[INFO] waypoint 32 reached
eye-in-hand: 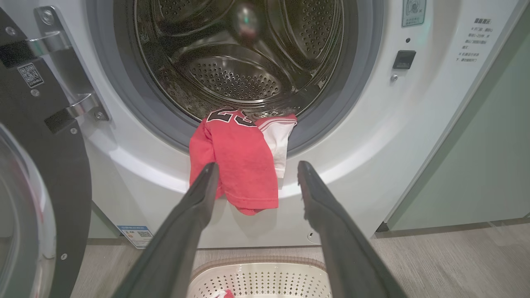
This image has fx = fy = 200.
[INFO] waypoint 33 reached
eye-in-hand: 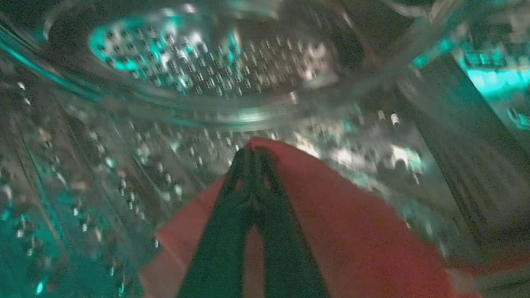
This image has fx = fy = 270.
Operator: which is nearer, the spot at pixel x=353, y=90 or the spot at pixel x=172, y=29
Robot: the spot at pixel x=172, y=29
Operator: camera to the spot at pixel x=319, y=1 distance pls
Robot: about 248 millimetres
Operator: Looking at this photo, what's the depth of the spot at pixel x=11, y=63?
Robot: about 240 millimetres
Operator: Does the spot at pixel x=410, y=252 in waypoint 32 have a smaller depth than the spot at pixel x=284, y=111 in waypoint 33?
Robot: no
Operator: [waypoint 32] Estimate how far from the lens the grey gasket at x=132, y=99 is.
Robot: about 274 millimetres
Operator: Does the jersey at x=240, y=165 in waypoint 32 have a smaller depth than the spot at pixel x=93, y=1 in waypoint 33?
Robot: no
